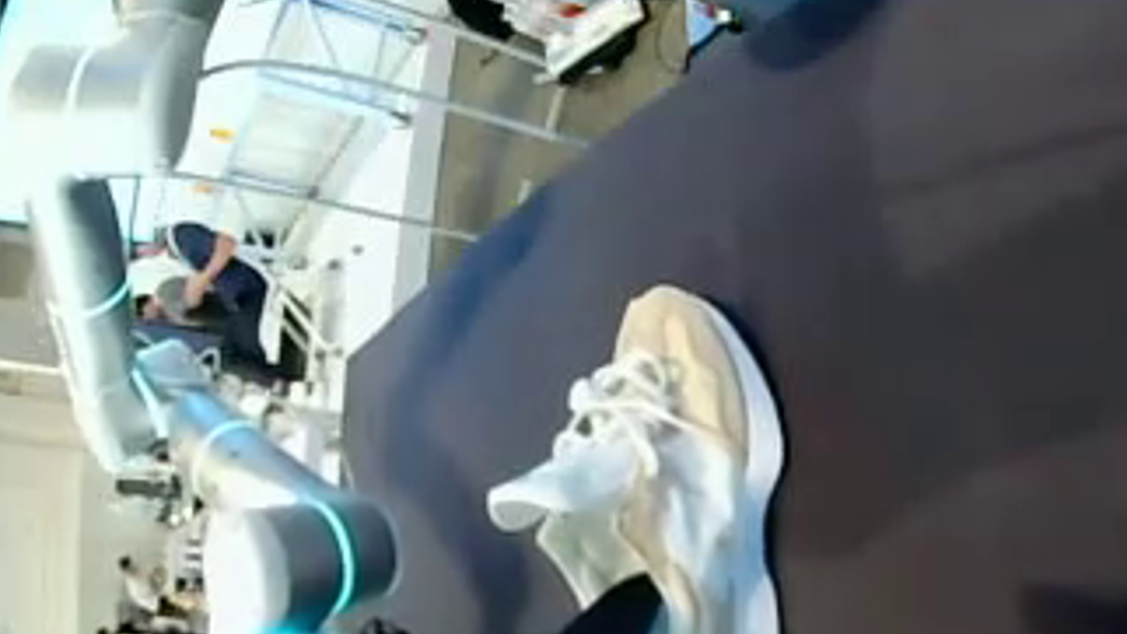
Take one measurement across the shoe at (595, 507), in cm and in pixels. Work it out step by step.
True span ≈ 16.8 cm
Opposite edges: (488, 507), (768, 507)
Span in pixels = 768 - 488 = 280 px
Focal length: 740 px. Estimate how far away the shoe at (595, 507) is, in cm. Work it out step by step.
Depth = focal length × true span / span in pixels = 740 × 16.8 / 280 = 44.4 cm
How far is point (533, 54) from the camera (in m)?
2.42
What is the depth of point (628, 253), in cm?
61.8
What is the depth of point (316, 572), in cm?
54.2
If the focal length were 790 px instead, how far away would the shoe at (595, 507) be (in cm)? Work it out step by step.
Depth = focal length × true span / span in pixels = 790 × 16.8 / 280 = 47.4 cm
